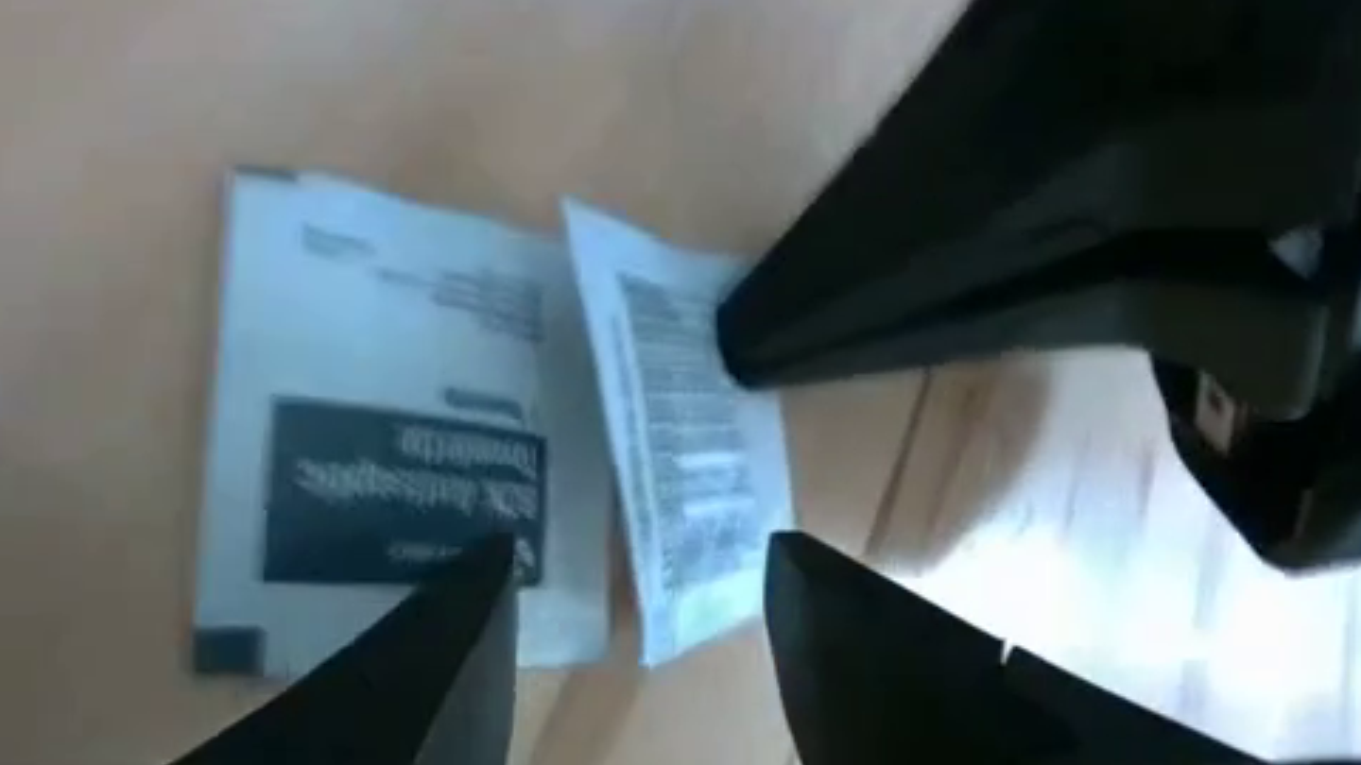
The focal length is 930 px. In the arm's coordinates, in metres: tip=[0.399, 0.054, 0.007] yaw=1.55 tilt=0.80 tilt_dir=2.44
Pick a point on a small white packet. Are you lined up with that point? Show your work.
Small white packet: pixel (690, 429)
Going straight down, the gripper lands at: (624, 589)
Gap right in the image: about 0.013 m
Gap up in the image: about 0.022 m
Image right, in the arm's axes = (cos(yaw), sin(yaw)) = (cos(1.55), sin(1.55)) = (0.021, 1.000)
Image up, in the arm's axes = (-sin(yaw), cos(yaw)) = (-1.000, 0.021)
Move = gap right * image right + gap up * image up = 0.013 * (0.021, 1.000) + 0.022 * (-1.000, 0.021) = (-0.022, 0.013) m
Target = tip + move = (0.399, 0.054) + (-0.022, 0.013) = (0.377, 0.067) m
Distance to move = sqrt((-0.022)^2 + 0.013^2) = 0.026 m
Lined up (within 0.02 m)? 0.026 >= 0.02, so no
